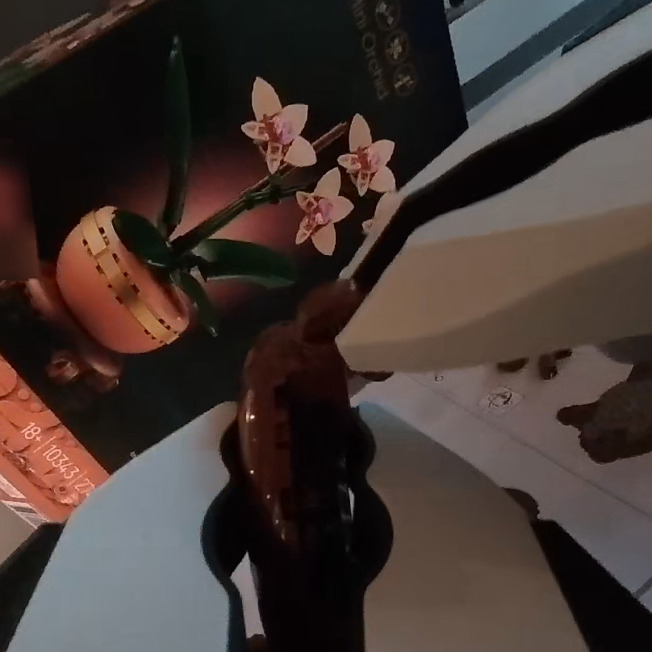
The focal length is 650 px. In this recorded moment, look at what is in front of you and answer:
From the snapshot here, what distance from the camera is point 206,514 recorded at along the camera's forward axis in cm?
9.1

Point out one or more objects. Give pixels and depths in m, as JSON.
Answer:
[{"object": "open instruction booklet", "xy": [526, 435], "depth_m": 0.281}, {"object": "dark orchid box", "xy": [232, 150], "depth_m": 0.280}, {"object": "brown curved brick assembly", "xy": [295, 435], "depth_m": 0.106}]

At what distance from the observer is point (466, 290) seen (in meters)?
0.090

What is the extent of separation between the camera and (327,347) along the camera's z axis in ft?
0.365

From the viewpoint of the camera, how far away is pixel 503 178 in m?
0.107

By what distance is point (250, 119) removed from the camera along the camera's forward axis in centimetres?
28.1

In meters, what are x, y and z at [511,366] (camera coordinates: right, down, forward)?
(0.087, 0.025, 0.318)

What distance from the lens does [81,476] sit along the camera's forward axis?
285 millimetres

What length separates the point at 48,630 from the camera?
70 millimetres

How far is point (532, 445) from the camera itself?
0.902 feet
